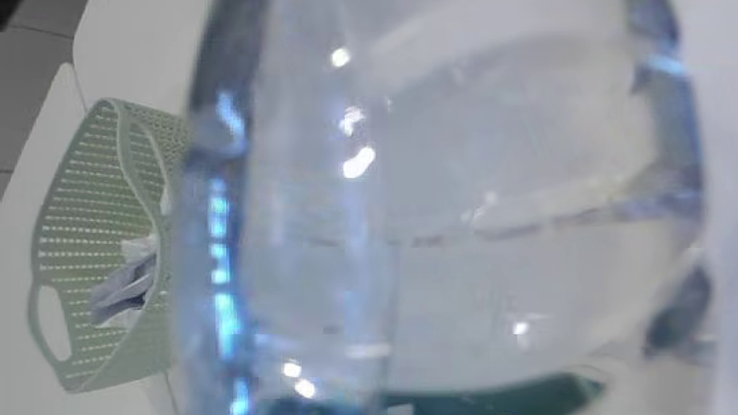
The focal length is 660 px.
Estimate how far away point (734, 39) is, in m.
0.260
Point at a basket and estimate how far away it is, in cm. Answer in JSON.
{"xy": [109, 197], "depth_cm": 52.7}
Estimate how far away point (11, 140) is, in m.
1.239
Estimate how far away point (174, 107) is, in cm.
55.7
